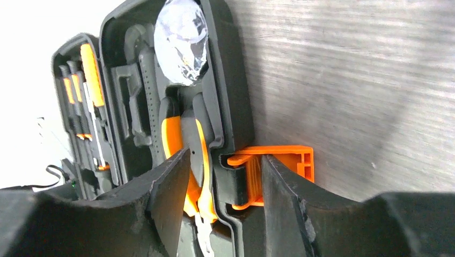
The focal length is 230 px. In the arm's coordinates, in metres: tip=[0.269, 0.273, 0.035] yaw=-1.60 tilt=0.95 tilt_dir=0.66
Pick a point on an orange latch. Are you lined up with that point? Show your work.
Orange latch: at (294, 155)
Where the gripper would land if lowered straight down: (224, 155)
Gap right in the image ≈ 0.041 m
Gap up in the image ≈ 0.004 m
Image right, in the arm's axes = (cos(yaw), sin(yaw)) = (cos(-1.60), sin(-1.60)) = (-0.029, -1.000)
Image up, in the arm's axes = (-sin(yaw), cos(yaw)) = (1.000, -0.029)
Move = gap right · image right + gap up · image up = 0.041 · (-0.029, -1.000) + 0.004 · (1.000, -0.029) = (0.003, -0.041) m
New position = tip + move = (0.269, 0.273) + (0.003, -0.041) = (0.272, 0.232) m
Length of the move = √(0.003² + (-0.041)²) = 0.041 m
Lined up (within 0.02 m)? 0.041 ≥ 0.02, so no
